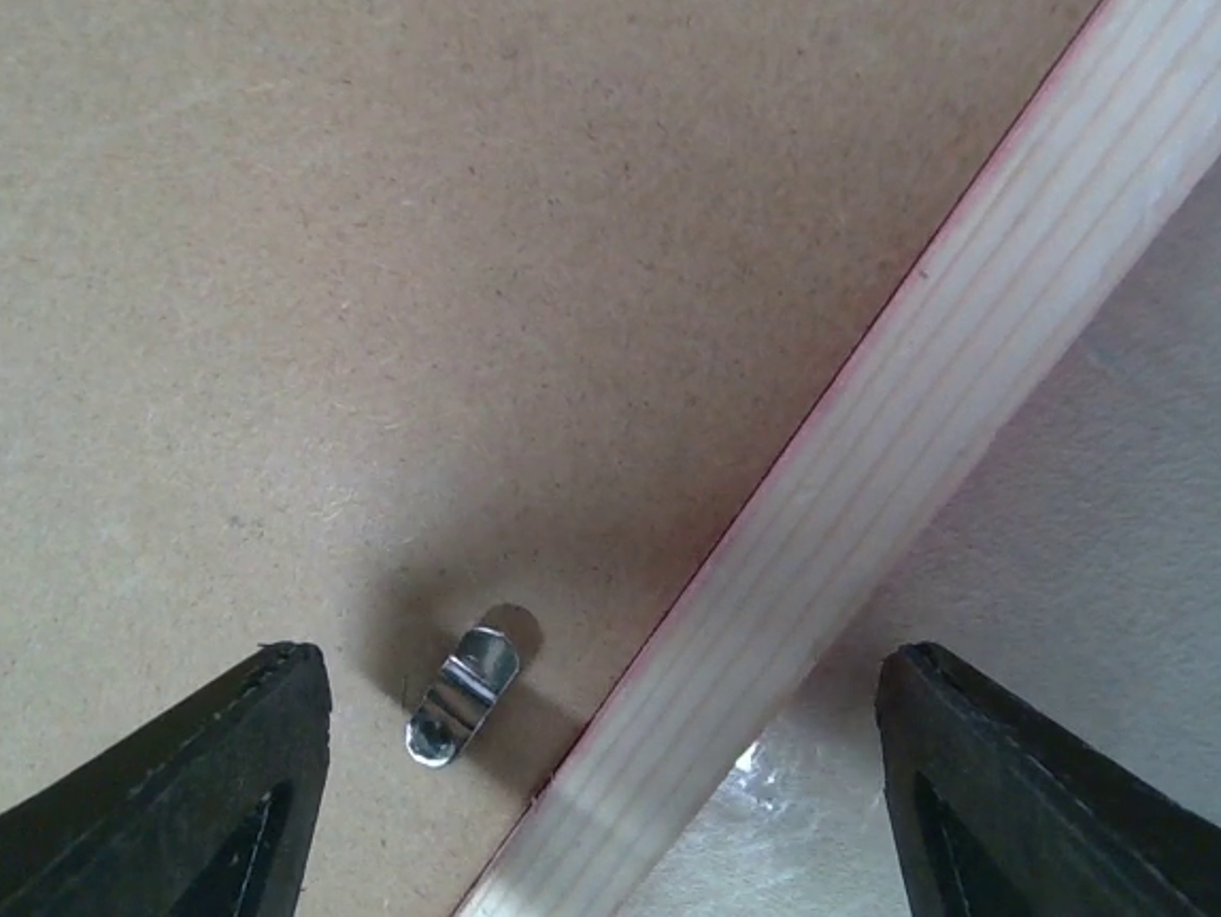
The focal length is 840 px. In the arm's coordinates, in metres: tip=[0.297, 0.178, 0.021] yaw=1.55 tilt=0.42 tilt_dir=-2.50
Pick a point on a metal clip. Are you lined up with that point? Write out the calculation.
Metal clip: at (481, 667)
Where the gripper would land: (625, 656)
Offset right in the image ≈ -0.020 m
Offset up in the image ≈ -0.003 m
Image right, in the arm's axes = (cos(yaw), sin(yaw)) = (cos(1.55), sin(1.55)) = (0.021, 1.000)
Image up, in the arm's axes = (-sin(yaw), cos(yaw)) = (-1.000, 0.021)
Move = offset right · image right + offset up · image up = -0.020 · (0.021, 1.000) + (-0.003) · (-1.000, 0.021) = (0.003, -0.020) m
Goal = tip + move = (0.297, 0.178) + (0.003, -0.020) = (0.300, 0.158) m
Distance to move = √(0.003² + (-0.020)²) = 0.02022 m
Lined up (within 0.02 m)? 0.02022 ≥ 0.02, so no
